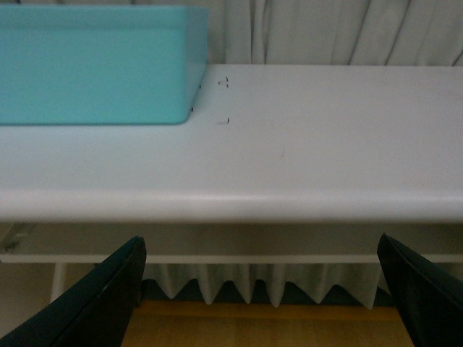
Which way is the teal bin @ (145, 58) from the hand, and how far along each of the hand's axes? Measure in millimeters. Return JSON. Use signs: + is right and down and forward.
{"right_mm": -95, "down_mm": -29, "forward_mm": 236}
